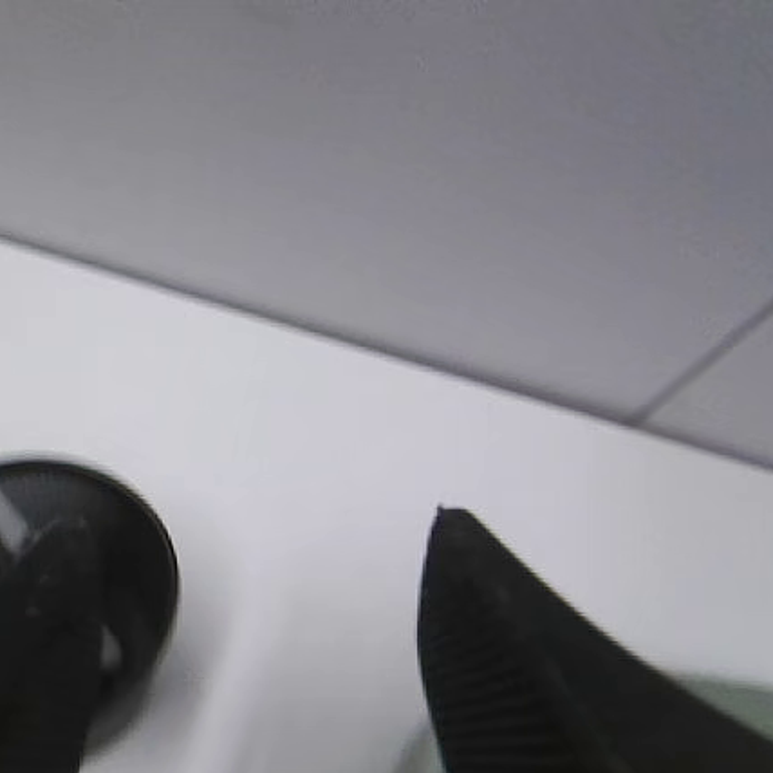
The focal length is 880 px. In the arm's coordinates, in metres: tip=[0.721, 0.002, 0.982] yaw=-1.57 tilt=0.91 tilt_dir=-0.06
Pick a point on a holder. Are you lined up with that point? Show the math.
Holder: pixel (147, 562)
Where the gripper would land, going straight down: (207, 756)
Gap right in the image ≈ -0.021 m
Gap up in the image ≈ 0.042 m
Image right, in the arm's axes = (cos(yaw), sin(yaw)) = (cos(-1.57), sin(-1.57)) = (0.001, -1.000)
Image up, in the arm's axes = (-sin(yaw), cos(yaw)) = (1.000, 0.001)
Move = gap right × image right + gap up × image up = -0.021 × (0.001, -1.000) + 0.042 × (1.000, 0.001) = (0.042, 0.021) m
Goal = tip + move = (0.721, 0.002) + (0.042, 0.021) = (0.763, 0.023) m
Distance to move = √(0.042² + 0.021²) = 0.047 m
Lined up (within 0.02 m)? 0.047 ≥ 0.02, so no
